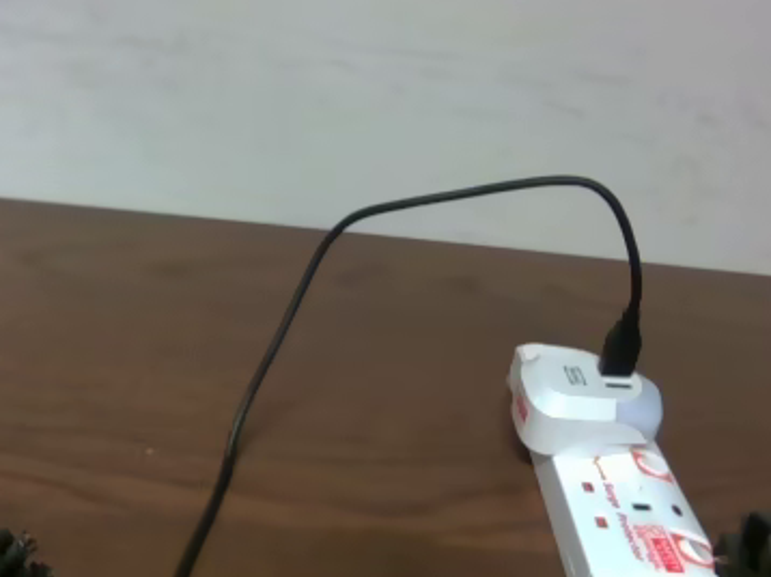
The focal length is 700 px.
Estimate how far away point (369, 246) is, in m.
0.59
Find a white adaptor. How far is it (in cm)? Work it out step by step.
Location: (589, 414)
Opposite edges: (554, 529), (678, 488)
Apparent size = sqrt((678 - 554)^2 + (529 - 488)^2) = 131 px
Actual size: about 6.3 cm
Depth = focal length * actual size / apparent size = 700 * 6.3 / 131 = 33.7 cm
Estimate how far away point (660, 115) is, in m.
0.58
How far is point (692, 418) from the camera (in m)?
0.42
